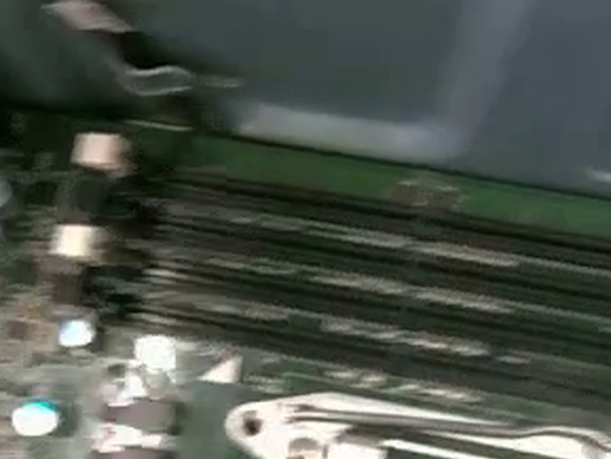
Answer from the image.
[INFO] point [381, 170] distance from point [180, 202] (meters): 0.046
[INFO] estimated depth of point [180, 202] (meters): 0.193
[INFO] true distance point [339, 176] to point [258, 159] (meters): 0.019
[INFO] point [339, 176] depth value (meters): 0.195
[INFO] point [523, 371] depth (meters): 0.180
